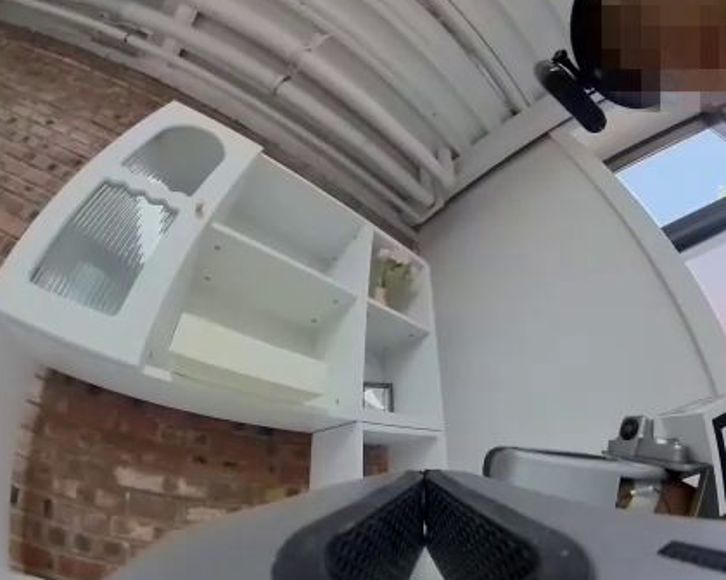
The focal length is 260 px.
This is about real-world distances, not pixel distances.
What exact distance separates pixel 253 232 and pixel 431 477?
969mm

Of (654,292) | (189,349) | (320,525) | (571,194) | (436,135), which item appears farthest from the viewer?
(436,135)

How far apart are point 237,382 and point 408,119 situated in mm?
1755

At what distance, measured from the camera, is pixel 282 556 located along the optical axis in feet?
0.13

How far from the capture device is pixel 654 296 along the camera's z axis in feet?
1.75

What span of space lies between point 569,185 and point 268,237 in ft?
4.44

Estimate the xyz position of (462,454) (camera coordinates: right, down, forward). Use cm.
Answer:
(37.6, 65.8, 85.2)

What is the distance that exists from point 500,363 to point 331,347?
67.7 centimetres

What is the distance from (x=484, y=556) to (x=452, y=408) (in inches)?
43.31

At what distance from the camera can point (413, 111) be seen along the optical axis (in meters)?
1.51

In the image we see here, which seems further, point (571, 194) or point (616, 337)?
point (571, 194)

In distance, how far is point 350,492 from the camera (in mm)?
79

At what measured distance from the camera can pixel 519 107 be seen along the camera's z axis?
1.35 meters

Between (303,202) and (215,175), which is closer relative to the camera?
(215,175)

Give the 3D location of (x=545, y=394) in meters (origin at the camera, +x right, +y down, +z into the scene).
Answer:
(0.625, 0.353, 0.710)

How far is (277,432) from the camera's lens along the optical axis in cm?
69.3

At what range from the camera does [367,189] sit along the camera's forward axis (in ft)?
5.25

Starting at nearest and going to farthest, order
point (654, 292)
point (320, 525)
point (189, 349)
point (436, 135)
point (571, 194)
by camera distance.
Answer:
point (320, 525), point (189, 349), point (654, 292), point (571, 194), point (436, 135)

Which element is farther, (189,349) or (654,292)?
(654,292)

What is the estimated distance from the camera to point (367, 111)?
3.853ft

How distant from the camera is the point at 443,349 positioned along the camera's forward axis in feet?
3.93

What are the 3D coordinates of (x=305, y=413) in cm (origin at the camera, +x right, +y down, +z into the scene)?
(-12.0, 23.4, 47.6)

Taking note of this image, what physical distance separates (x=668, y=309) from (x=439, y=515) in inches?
39.58
